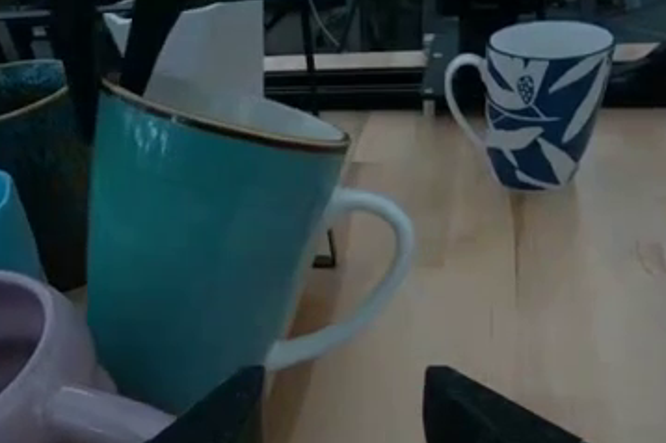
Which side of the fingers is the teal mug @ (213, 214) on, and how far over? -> 1.5in left
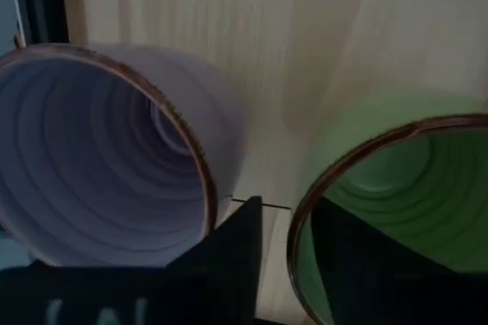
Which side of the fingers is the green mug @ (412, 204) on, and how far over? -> 2.7in right
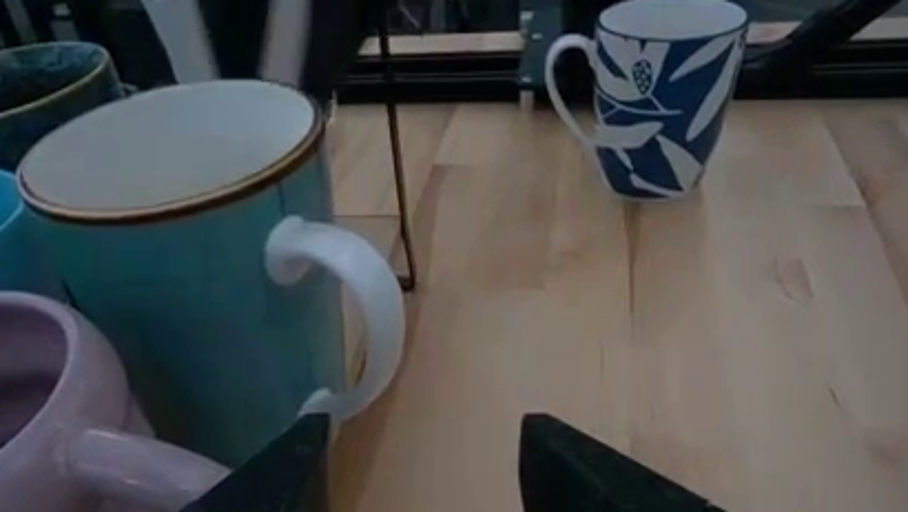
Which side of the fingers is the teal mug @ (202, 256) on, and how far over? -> 2.2in left
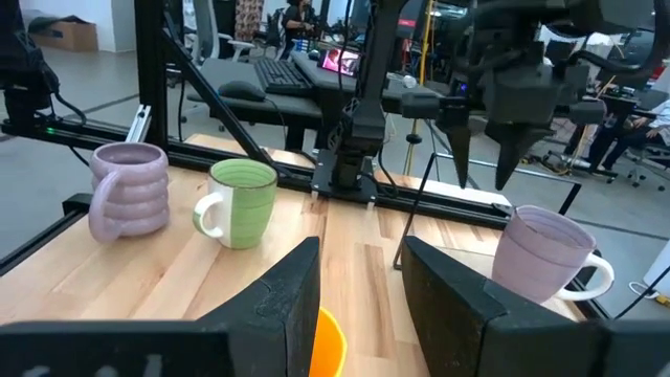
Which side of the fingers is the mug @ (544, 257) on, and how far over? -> 9.1in right
